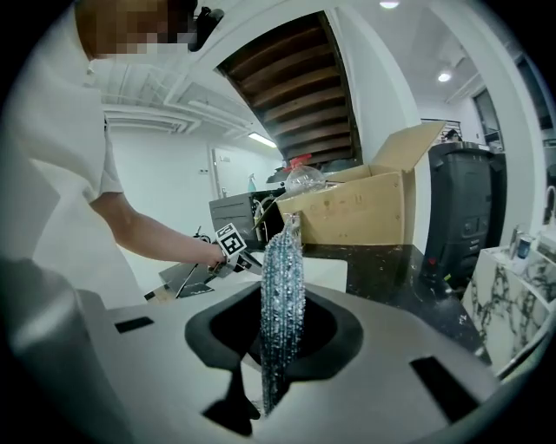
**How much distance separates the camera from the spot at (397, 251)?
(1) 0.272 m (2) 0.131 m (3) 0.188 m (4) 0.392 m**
4

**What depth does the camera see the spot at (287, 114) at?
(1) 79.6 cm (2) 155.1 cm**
2

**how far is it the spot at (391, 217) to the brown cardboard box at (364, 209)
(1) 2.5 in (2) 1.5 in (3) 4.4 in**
3

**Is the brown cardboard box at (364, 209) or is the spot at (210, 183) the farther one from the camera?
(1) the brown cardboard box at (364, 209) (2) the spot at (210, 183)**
2

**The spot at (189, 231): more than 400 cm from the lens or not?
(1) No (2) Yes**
1

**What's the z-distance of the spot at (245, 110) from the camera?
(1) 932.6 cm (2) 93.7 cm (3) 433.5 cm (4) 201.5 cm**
4

